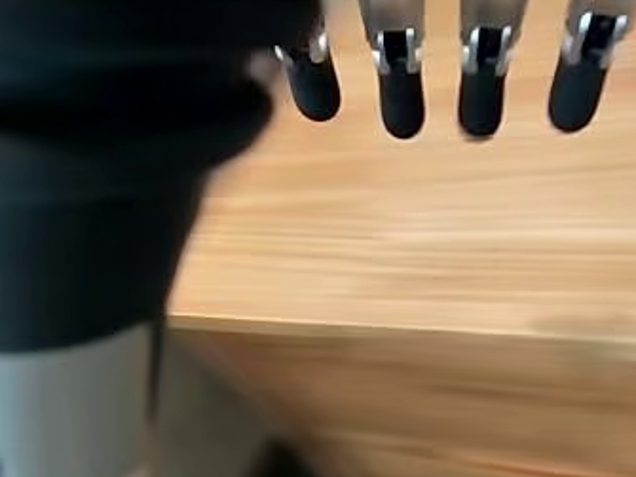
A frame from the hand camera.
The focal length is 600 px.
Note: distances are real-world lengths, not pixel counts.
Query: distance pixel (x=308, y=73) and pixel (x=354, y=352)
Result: Between pixel (x=308, y=73) and pixel (x=354, y=352), the distance is 273 millimeters.
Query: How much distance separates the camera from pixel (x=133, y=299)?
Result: The image puts pixel (x=133, y=299) at a depth of 74 millimeters.
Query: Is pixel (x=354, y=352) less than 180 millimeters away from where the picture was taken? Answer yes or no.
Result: No
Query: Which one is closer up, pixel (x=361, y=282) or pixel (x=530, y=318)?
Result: Of the two, pixel (x=361, y=282) and pixel (x=530, y=318), the one nearest the camera is pixel (x=530, y=318).
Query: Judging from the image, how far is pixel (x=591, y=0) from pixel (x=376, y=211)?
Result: The straight-line distance between pixel (x=591, y=0) and pixel (x=376, y=211) is 313 millimeters.
